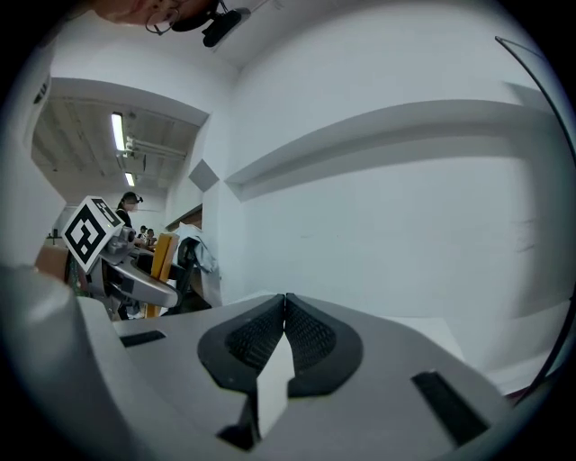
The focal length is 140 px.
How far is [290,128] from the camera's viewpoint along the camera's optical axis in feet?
1.970

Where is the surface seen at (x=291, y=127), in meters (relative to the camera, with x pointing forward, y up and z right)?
(0.597, 0.502, 0.012)

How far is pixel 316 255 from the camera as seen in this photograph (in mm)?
686

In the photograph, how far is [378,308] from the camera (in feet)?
1.577

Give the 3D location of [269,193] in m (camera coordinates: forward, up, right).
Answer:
(0.917, 0.232, -0.134)

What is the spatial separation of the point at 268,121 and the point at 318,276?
955 mm

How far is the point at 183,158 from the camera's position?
8.893 feet

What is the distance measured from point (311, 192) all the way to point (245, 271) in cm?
81.8

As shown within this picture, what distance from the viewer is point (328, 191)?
0.656 meters

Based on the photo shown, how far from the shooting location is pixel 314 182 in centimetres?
70.7

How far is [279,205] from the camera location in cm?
85.5

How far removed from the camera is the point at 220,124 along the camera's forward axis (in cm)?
98.7

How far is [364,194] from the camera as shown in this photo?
0.553 metres

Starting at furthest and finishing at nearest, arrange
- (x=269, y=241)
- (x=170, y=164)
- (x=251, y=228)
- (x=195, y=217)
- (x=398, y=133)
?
1. (x=170, y=164)
2. (x=195, y=217)
3. (x=251, y=228)
4. (x=269, y=241)
5. (x=398, y=133)

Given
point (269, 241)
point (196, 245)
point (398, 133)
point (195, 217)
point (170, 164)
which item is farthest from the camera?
point (170, 164)

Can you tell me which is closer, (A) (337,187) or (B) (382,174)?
(B) (382,174)

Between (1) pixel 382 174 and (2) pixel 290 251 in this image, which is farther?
(2) pixel 290 251

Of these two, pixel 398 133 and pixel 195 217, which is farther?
pixel 195 217

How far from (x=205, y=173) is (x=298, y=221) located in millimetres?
900

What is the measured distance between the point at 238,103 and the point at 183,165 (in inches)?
107.95

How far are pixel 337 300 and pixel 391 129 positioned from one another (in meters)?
0.840

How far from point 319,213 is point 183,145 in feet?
13.036

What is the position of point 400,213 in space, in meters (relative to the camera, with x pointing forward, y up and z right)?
(0.457, 0.052, 0.455)
